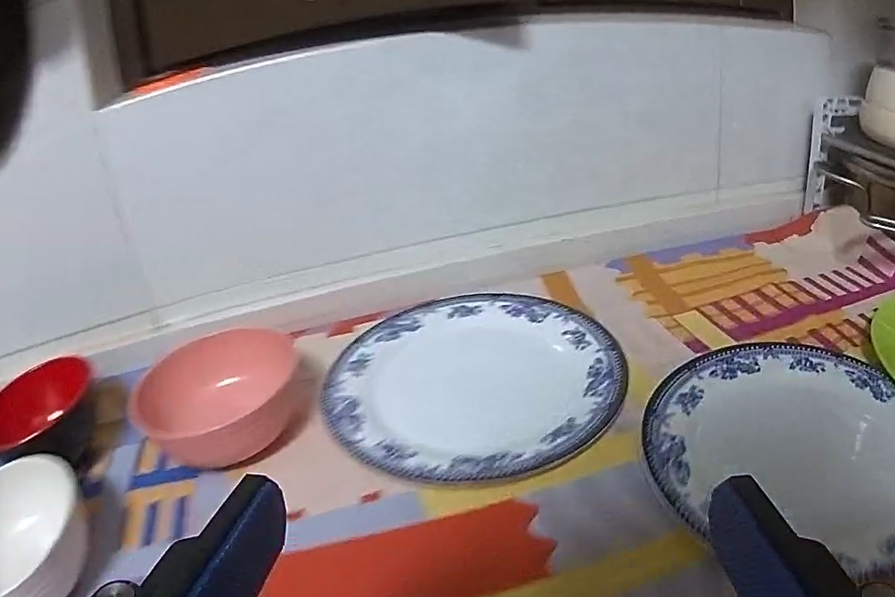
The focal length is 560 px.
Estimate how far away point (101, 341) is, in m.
0.421
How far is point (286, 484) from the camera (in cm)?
32.8
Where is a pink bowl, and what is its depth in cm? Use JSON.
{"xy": [219, 395], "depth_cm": 38.5}
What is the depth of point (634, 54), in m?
0.464
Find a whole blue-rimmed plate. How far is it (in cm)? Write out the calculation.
Location: (475, 387)
Edges: (320, 403), (626, 372)
Size in pixels = √((626 − 320)² + (403 − 372)²) = 308 px
Physical size ≈ 21.3 cm
Distance from the camera = focal length × physical size ÷ size in pixels = 560 × 21.3 ÷ 308 = 38.7 cm
